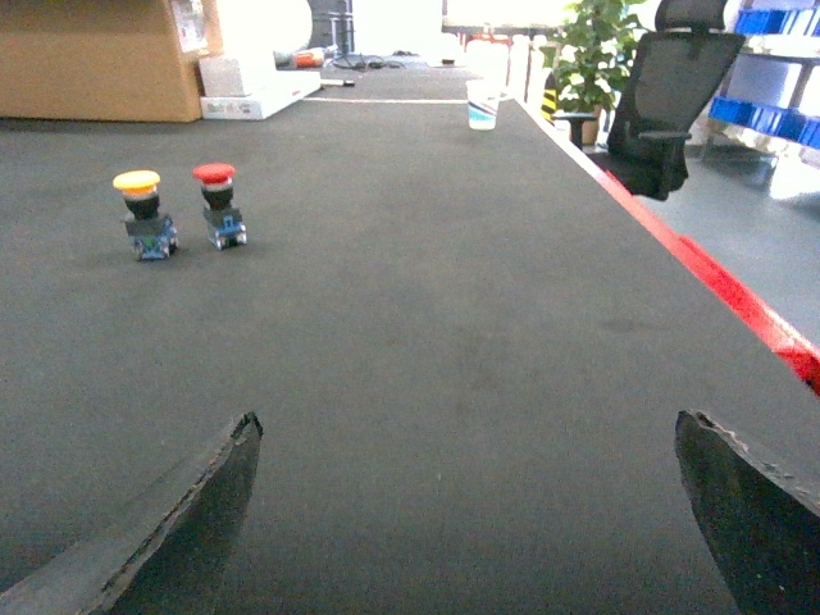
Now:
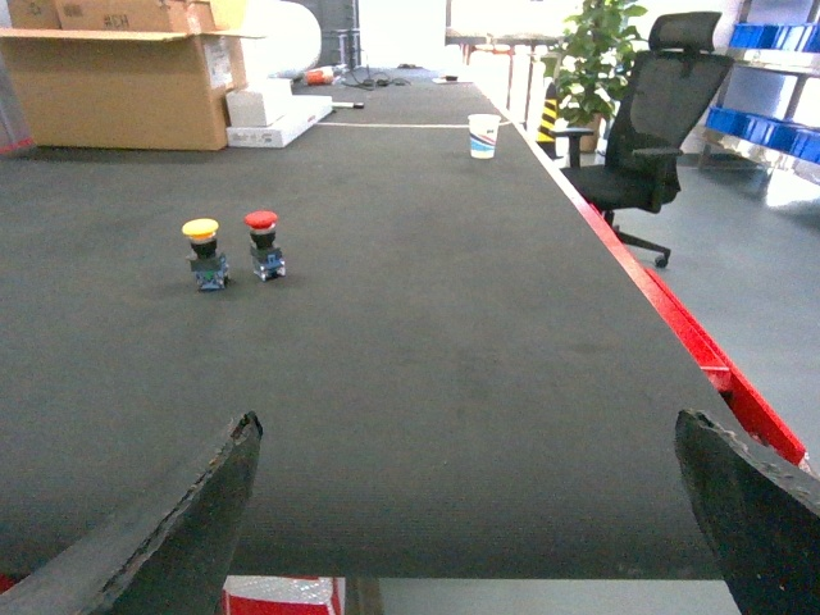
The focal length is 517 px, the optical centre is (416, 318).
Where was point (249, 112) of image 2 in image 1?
[225, 80]
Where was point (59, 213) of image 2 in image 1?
out of view
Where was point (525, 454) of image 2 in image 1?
[552, 464]
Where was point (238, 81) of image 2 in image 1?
[214, 48]
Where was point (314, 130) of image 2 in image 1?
[299, 104]
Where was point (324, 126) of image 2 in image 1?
[310, 101]
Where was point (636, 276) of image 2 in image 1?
[670, 244]
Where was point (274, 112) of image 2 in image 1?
[254, 82]
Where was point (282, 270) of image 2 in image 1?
[243, 237]
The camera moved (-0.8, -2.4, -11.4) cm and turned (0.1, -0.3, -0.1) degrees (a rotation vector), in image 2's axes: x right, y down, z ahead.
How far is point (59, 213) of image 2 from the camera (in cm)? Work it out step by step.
Same point in image 1: out of view, so can't triangulate
Estimated depth ≈ 85.8 cm
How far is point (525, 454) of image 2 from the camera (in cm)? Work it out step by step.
Same point in image 1: (552, 464)
Lens distortion: small
Corrected for the turn = (552, 464) rotated by (-0.1, 0.3, 0.1) degrees = (555, 465)
Disparity in x = 555 − 525 = 30 px
Pixels from centre = 555 − 416 = 139 px
Depth = (focal length × move right − pixels from centre × move ahead) / disparity = (517 × (-0.8) − 139 × (-11.4)) / 30 = (-413.6 − (-1584.6)) / 30 = 1171 / 30 = 39.0 cm
